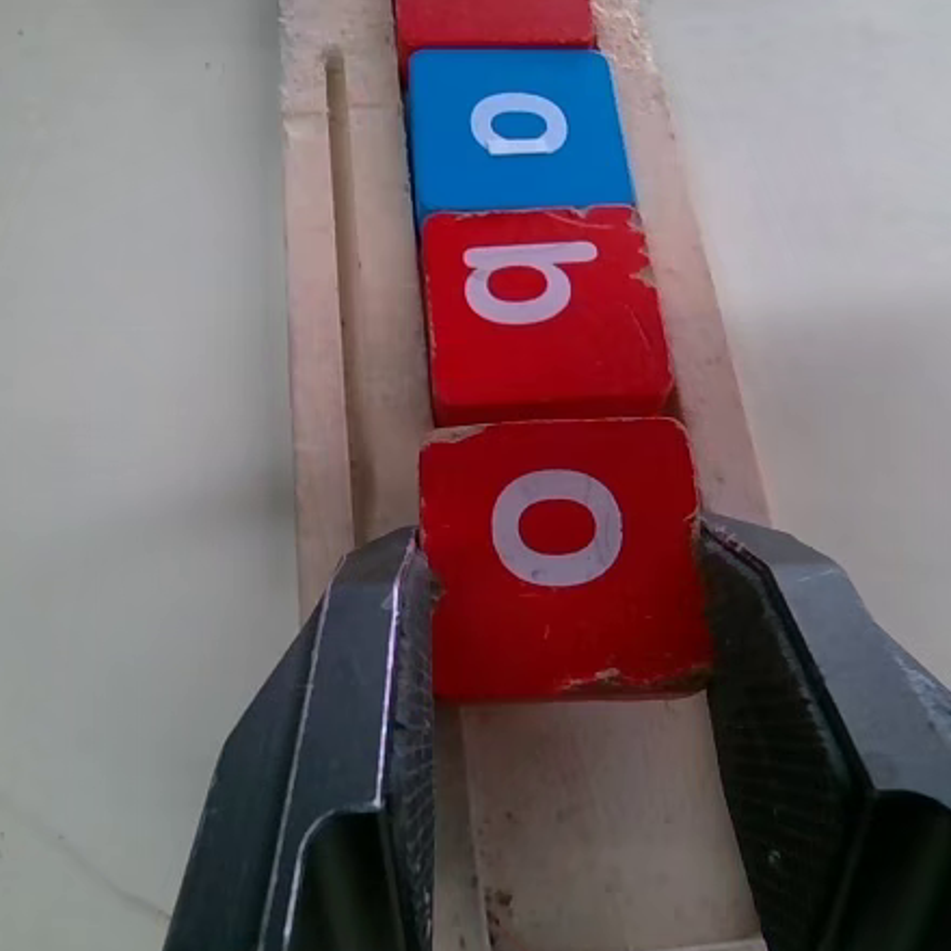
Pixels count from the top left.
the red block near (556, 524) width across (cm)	2.8
